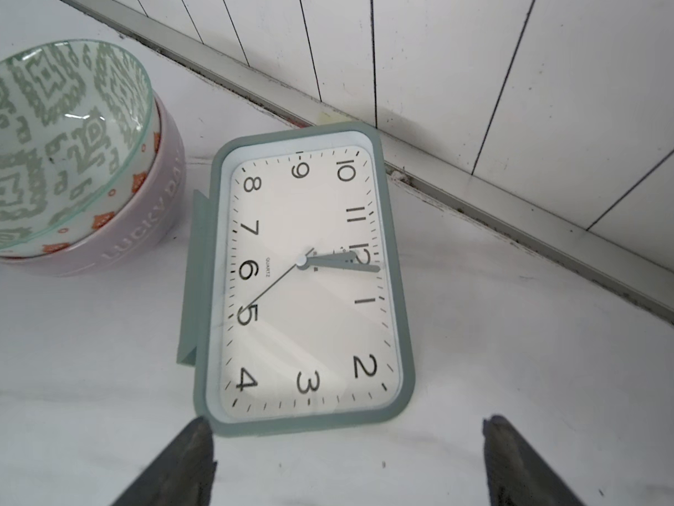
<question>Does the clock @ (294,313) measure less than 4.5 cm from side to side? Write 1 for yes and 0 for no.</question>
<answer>0</answer>
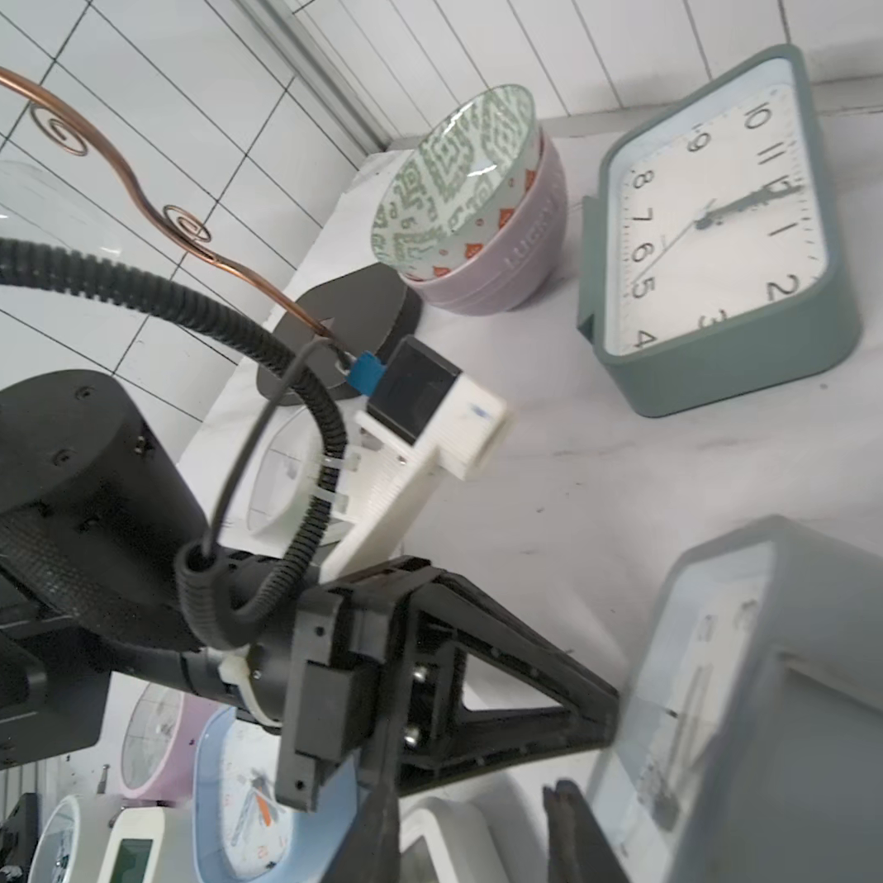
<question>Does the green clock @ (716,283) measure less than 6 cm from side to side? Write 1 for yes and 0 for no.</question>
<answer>0</answer>
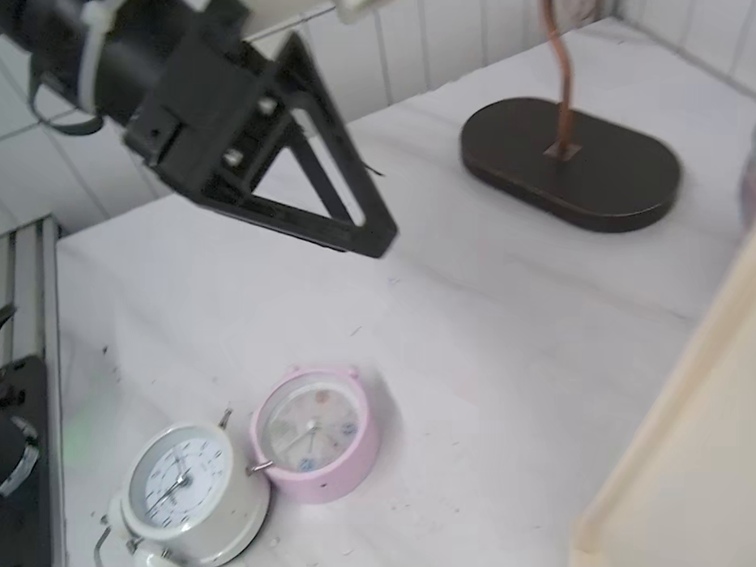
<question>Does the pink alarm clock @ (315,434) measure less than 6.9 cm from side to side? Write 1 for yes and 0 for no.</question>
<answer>0</answer>
